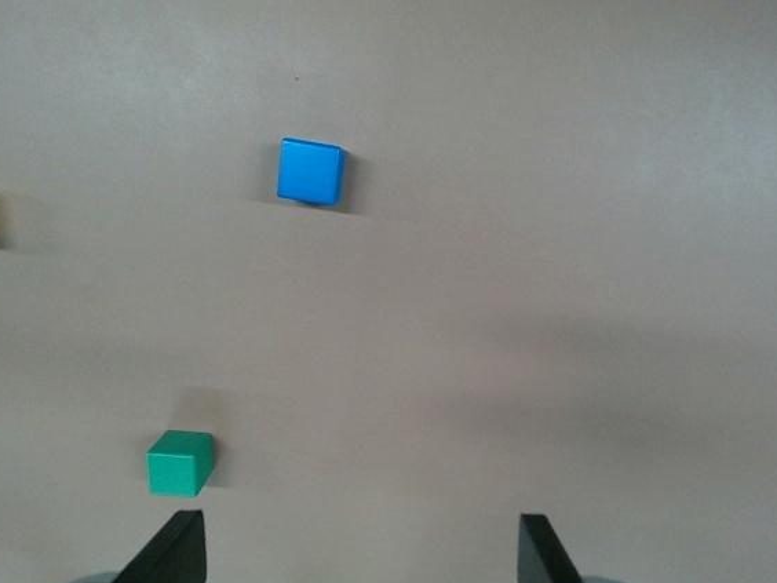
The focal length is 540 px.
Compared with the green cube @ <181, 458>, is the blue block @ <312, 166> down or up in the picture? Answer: Up
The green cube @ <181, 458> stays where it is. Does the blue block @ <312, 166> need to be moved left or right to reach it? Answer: Left
